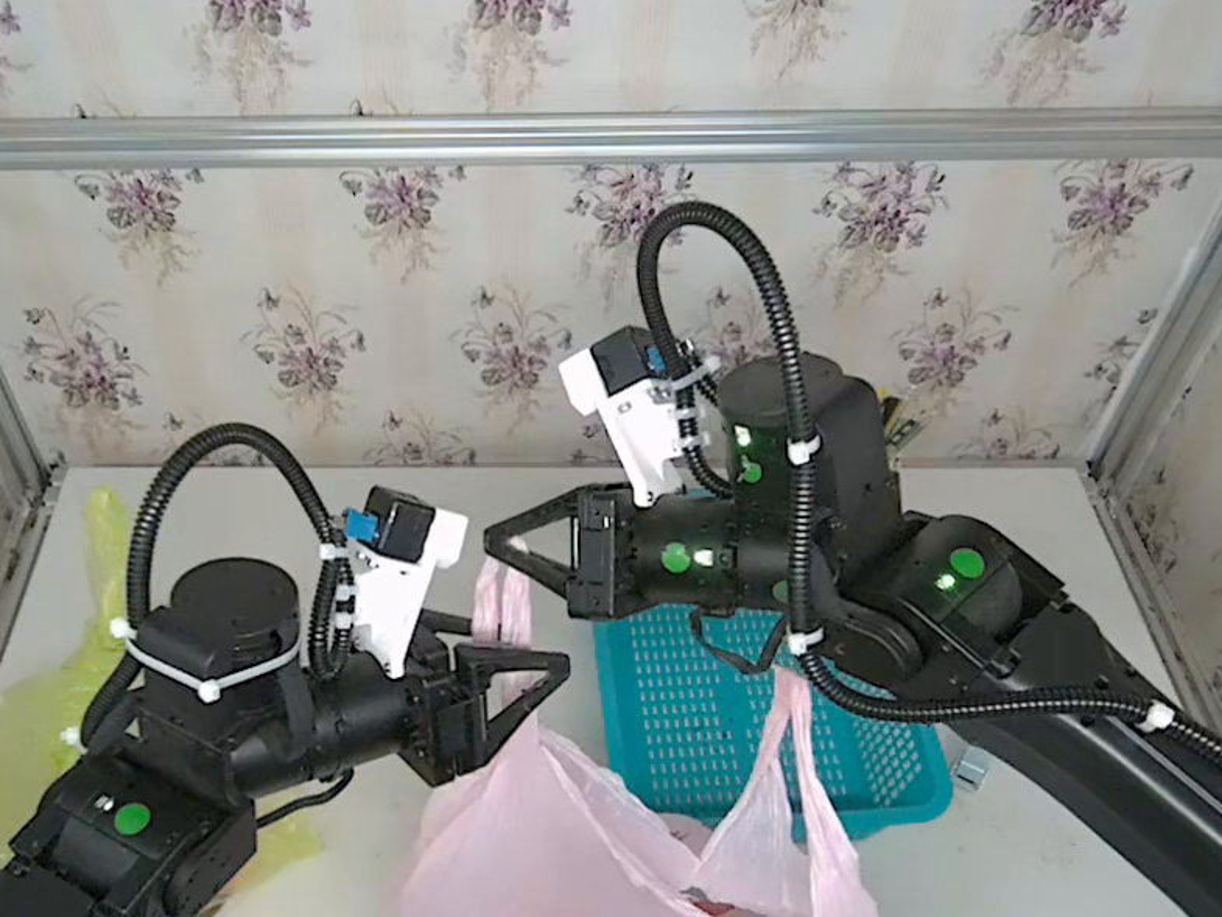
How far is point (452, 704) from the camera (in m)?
0.568
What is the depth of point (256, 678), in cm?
50.7
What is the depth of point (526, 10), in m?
0.917
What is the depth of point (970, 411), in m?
1.221
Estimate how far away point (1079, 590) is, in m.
1.130
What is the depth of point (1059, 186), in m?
1.033
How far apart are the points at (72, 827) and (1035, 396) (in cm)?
106.6
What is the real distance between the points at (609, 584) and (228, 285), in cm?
69.1
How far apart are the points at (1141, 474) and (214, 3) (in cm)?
102.4
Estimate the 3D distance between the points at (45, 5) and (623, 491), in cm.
66.9
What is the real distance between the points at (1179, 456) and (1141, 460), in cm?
4.4
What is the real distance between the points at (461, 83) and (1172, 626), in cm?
87.0
